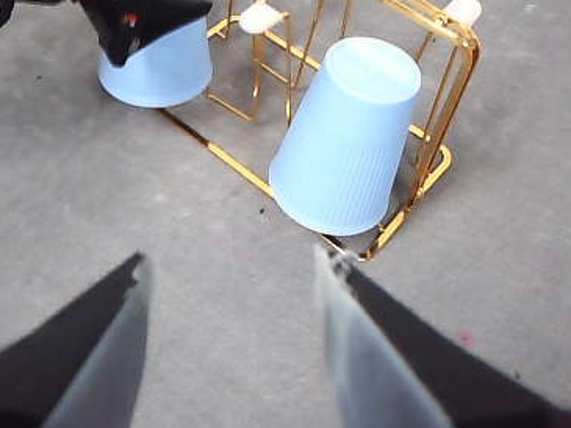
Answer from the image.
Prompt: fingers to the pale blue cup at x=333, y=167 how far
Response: 28.5 cm

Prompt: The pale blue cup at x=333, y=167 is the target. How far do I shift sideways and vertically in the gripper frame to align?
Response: 5.2 cm to the right; 9.6 cm down

